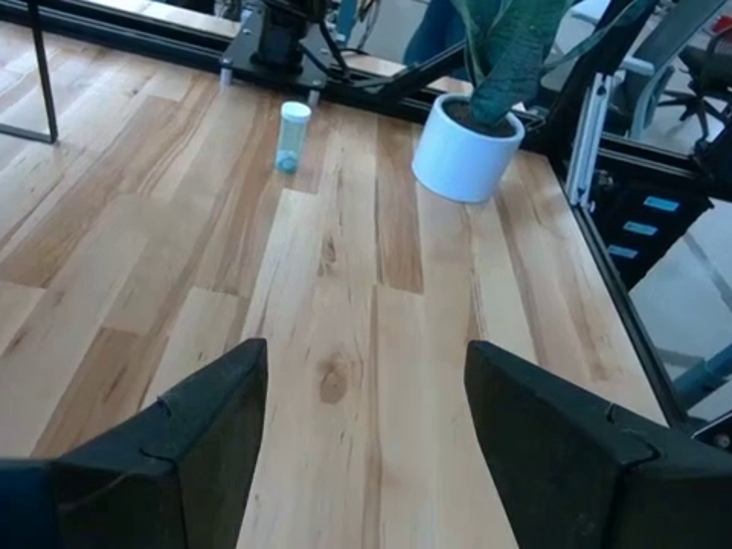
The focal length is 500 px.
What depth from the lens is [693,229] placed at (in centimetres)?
260.3

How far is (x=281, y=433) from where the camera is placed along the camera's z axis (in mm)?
289

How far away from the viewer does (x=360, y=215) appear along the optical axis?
0.46 meters

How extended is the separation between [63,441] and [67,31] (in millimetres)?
528

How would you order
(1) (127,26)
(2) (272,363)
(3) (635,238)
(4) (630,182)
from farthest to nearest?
1. (3) (635,238)
2. (4) (630,182)
3. (1) (127,26)
4. (2) (272,363)

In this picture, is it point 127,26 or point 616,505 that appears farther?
point 127,26

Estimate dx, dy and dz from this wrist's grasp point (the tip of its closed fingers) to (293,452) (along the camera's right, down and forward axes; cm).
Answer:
(-4.5, 8.3, 17.4)

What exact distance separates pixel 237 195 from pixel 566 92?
1.379ft

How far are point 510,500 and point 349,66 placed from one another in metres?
0.66

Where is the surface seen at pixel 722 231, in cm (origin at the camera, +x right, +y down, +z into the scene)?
(184.8, -22.6, 268.5)

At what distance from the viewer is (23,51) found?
51.7cm

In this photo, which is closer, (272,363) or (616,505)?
(616,505)

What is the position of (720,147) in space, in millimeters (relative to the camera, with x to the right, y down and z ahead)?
(464, -167, 678)

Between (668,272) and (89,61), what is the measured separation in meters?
2.40

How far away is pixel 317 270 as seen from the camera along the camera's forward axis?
1.297 ft

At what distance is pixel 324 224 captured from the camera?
1.440 feet

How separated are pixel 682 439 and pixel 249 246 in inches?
14.05

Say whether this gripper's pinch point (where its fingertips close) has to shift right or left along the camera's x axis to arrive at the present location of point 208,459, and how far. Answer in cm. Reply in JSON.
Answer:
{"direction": "left", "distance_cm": 2.4}

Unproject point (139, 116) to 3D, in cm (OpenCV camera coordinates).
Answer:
(-22.9, -16.0, 48.4)

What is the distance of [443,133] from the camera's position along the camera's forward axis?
49.5 centimetres

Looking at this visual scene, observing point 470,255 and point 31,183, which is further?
point 470,255

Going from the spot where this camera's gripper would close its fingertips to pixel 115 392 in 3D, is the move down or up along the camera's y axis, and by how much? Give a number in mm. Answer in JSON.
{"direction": "down", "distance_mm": 49}

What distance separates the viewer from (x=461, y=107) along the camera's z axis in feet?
1.73

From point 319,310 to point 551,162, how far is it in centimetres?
42.9

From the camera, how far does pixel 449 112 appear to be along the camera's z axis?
0.52 m

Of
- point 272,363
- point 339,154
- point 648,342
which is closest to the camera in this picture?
point 272,363

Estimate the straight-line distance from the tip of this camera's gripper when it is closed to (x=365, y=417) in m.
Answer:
0.21
